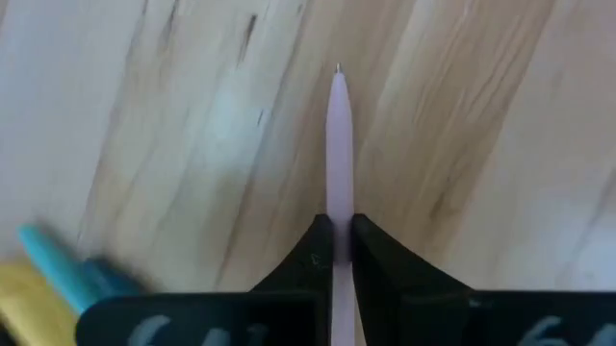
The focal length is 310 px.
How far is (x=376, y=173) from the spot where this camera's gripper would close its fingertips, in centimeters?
2.4

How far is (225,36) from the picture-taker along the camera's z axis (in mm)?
106

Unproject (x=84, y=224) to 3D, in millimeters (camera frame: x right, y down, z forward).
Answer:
(-85, 18, 115)

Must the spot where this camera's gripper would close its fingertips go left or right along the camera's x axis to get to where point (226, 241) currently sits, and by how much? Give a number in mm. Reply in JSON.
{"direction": "left", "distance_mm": 41}

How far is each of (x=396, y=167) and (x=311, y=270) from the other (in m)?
0.06

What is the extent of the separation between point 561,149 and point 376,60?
0.07 metres

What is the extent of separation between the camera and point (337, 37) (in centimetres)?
10.6

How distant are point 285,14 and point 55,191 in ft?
0.35

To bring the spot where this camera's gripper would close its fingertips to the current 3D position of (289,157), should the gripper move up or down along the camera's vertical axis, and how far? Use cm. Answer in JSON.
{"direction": "up", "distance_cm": 2.6}

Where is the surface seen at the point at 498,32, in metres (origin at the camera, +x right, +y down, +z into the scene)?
(0.063, -0.049, 0.104)

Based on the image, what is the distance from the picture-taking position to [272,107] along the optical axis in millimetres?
109

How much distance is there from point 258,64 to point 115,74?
51mm

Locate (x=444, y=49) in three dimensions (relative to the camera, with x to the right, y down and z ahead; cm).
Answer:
(4.5, -4.3, 10.5)

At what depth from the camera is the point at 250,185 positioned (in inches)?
4.42

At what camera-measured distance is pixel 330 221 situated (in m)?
0.10

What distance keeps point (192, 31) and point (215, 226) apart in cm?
6.9

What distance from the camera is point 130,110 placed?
4.33 inches

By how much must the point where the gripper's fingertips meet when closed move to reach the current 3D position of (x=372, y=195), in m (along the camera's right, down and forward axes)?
(0.012, -0.012, 0.002)

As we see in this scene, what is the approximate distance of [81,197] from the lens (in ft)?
0.38

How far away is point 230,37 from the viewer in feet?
0.35

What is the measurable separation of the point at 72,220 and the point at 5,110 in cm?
4.6

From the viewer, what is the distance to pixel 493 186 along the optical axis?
11.0 cm
